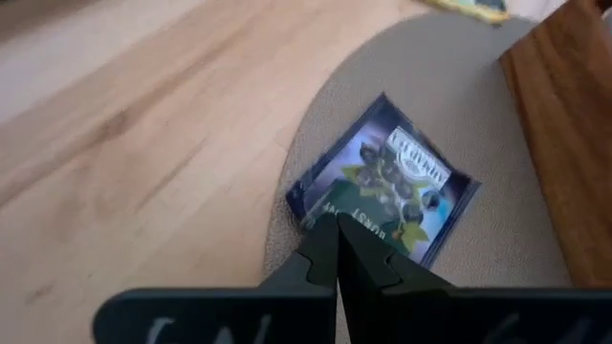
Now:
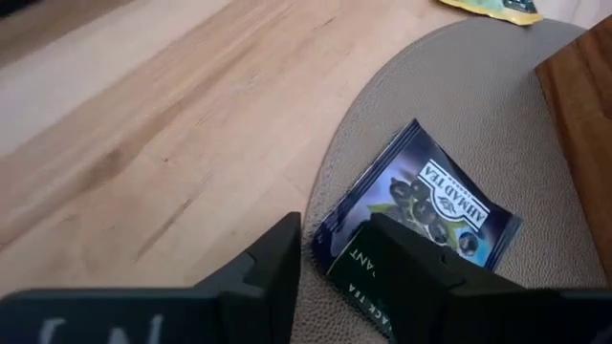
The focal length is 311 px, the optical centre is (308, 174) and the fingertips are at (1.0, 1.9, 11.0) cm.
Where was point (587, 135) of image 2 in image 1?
[543, 115]
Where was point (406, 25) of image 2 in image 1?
[388, 17]
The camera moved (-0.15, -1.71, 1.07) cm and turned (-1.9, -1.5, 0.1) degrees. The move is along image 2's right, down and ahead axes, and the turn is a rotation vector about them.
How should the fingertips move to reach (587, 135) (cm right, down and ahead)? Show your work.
In image 1: (543, 115)
Lens distortion: small
Corrected for the turn = (543, 115) rotated by (1.9, 1.5, -0.1) degrees = (558, 102)
Parallax in y = 102 - 135 = -33 px
Pixels from centre = 102 - 174 = -72 px
Depth = (focal length * move down - pixels from centre * move ahead) / parallax = (311 * (-1.71) - (-72) * 1.07) / (-33) = (-531.81 - (-77.04)) / (-33) = -454.77 / (-33) = 13.8 cm
Right of the camera: about 12.6 cm
Down from the camera: about -1.8 cm
Offset = (right, down, depth) - fingertips = (12.6, -1.8, 13.8) - (1.0, 1.9, 11.0) = (11.6, -3.7, 2.8) cm
Would the fingertips close on that exact spot? no
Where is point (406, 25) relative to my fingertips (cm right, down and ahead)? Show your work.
In image 1: (388, 17)
Lens distortion: small
Corrected for the turn = (388, 17) rotated by (1.9, 1.5, -0.1) degrees = (398, 2)
Parallax in y = 2 - 25 = -23 px
Pixels from centre = 2 - 174 = -172 px
Depth = (focal length * move down - pixels from centre * move ahead) / parallax = (311 * (-1.71) - (-172) * 1.07) / (-23) = (-531.81 - (-184.04)) / (-23) = -347.77 / (-23) = 15.1 cm
Right of the camera = (x - centre x) * depth / focal length = (406 - 308) * 15.1 / 311 = 4.8 cm
Down from the camera = (y - centre y) * depth / focal length = (25 - 174) * 15.1 / 311 = -7.2 cm
Offset = (right, down, depth) - fingertips = (4.8, -7.2, 15.1) - (1.0, 1.9, 11.0) = (3.8, -9.1, 4.1) cm
Would the fingertips close on that exact spot? no
